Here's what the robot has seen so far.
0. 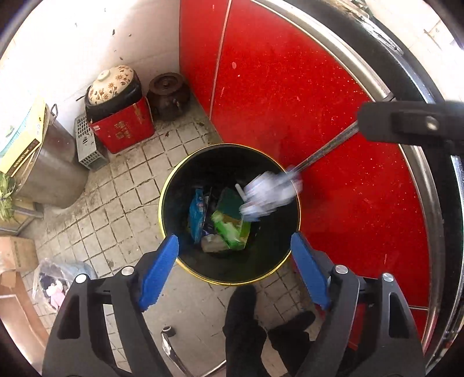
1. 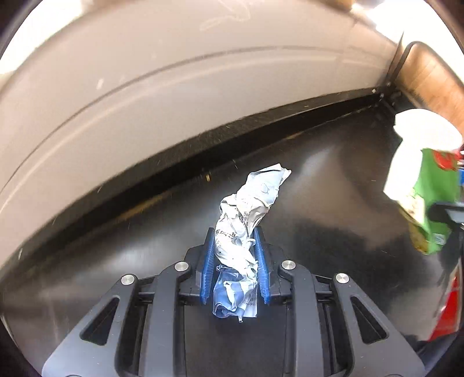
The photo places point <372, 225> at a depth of 16.3 centimetres.
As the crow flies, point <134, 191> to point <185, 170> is 5.3 centimetres.
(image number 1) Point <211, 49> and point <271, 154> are 13.3 centimetres apart.
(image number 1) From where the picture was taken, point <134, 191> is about 14.9 centimetres away.
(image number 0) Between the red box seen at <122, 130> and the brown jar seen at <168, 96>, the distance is 25.5 centimetres.
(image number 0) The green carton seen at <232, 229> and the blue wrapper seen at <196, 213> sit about 10.0 centimetres from each other.
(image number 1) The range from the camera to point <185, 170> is 16.5 centimetres.
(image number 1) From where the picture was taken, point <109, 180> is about 13.6 centimetres away.
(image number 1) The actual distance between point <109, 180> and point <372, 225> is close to 28.9 centimetres.
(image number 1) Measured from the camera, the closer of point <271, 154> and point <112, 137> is point <112, 137>.
